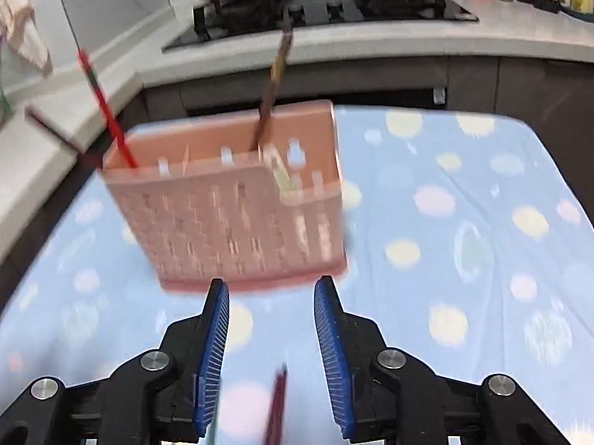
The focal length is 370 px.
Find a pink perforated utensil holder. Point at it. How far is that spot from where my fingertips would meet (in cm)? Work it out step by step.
Where the fingertips would meet: at (273, 301), depth ≈ 12.9 cm
Pink perforated utensil holder: at (203, 206), depth ≈ 27.4 cm
Ahead = object depth - fingertip depth = 27.4 - 12.9 = 14.5 cm
Right of the fingertips ≈ -5.1 cm
Down from the fingertips ≈ -3.2 cm
Total distance = √(ahead² + right² + down²) = √(14.5² + (-5.1)² + (-3.2)²) = 15.7 cm
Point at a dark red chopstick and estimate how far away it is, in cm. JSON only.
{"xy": [113, 127], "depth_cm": 29.9}
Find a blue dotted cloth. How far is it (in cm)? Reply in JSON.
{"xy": [478, 268], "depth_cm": 30.3}
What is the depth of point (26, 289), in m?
0.382
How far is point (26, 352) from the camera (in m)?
0.309
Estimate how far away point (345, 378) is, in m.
0.075
